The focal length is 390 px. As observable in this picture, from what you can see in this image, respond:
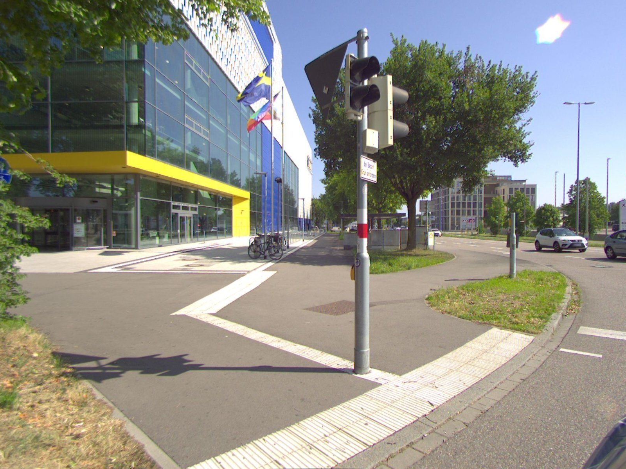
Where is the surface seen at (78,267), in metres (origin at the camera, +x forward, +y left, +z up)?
(15.37, 9.18, -1.26)

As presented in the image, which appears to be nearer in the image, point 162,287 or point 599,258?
point 162,287

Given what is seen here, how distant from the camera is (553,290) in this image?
8877mm

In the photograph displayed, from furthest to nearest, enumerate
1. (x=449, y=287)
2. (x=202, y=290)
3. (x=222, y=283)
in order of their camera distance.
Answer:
(x=222, y=283)
(x=202, y=290)
(x=449, y=287)

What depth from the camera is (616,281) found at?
438 inches

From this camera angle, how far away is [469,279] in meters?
11.3

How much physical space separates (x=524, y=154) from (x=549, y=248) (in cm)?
1123

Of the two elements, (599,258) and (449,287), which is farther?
(599,258)

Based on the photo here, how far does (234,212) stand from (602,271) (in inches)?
1394

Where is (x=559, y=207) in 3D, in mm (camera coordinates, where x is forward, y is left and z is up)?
(75283, -48234, 5035)

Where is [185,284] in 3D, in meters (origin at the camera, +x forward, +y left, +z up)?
(11.40, 3.72, -1.40)

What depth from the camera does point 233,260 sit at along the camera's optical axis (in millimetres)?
18265

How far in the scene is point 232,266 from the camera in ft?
51.5

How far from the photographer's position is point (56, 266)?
15925mm

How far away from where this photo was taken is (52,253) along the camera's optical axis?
68.1 feet

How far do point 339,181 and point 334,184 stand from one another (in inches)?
27.1

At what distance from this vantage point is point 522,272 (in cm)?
1160

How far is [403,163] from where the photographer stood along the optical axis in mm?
17040

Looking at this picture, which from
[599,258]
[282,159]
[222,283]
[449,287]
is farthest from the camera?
[282,159]

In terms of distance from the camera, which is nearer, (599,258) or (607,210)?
(599,258)

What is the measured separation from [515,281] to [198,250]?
17.7m

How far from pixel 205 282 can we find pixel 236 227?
32.6 metres

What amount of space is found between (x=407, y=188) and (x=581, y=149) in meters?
22.3
